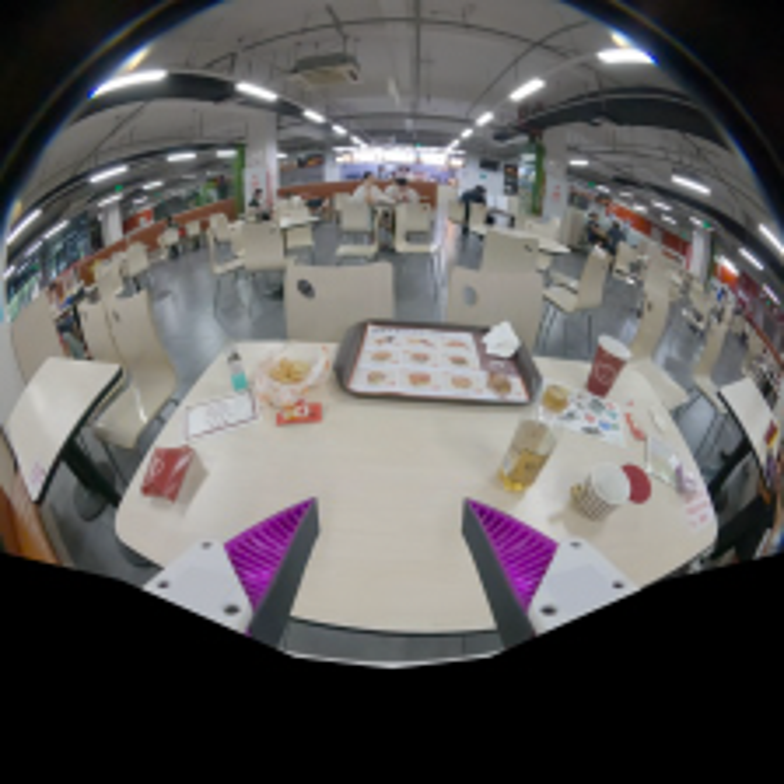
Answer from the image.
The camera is 385 millimetres above the tabletop.
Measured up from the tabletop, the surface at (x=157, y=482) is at 33 millimetres.
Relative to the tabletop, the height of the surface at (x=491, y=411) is 0 millimetres.
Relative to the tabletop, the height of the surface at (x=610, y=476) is 39 millimetres.
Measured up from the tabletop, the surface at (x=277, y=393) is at 34 millimetres.
